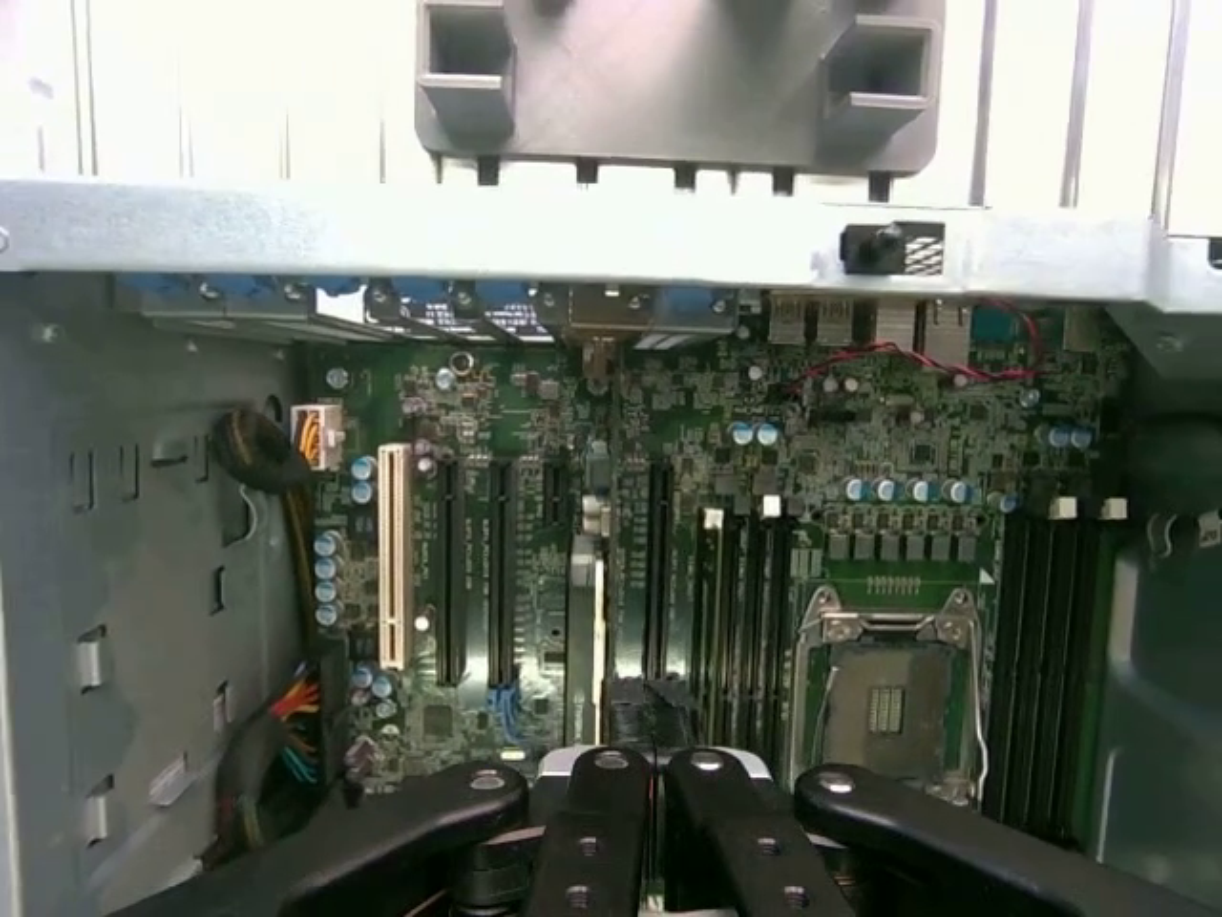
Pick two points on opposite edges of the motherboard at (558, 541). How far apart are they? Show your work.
Actual span ≈ 27.3 cm
Edges: (317, 536), (1004, 552)
Span in the image = √((1004 - 317)² + (552 - 536)²) = 687 px
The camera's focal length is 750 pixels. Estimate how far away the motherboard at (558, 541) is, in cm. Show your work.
Distance from the camera = focal length · actual span / span in the image = 750 · 27.3 / 687 = 29.8 cm
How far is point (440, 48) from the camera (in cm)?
25.9
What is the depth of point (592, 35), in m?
0.291
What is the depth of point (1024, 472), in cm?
29.9
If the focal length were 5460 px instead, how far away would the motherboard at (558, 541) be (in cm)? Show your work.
Distance from the camera = focal length · actual span / span in the image = 5460 · 27.3 / 687 = 217.0 cm
